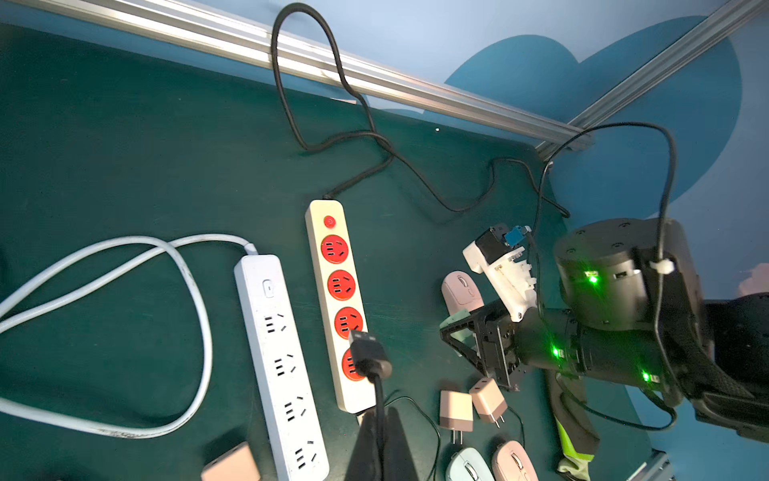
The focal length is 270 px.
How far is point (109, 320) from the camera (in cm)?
25.1
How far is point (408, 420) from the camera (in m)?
0.35
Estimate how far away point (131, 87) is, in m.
0.32
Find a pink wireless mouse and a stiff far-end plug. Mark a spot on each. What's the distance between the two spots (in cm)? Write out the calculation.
Pink wireless mouse: pixel (511, 463), depth ≈ 37.7 cm
Stiff far-end plug: pixel (455, 419), depth ≈ 35.4 cm
Offset in the image plane ≈ 11.1 cm
Depth offset = 37.7 − 35.4 = 2.3 cm
Distance = √(offset in the image plane² + depth offset²) = √(11.1² + 2.3²) = 11.3 cm
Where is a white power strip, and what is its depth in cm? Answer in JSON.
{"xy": [297, 445], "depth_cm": 26.2}
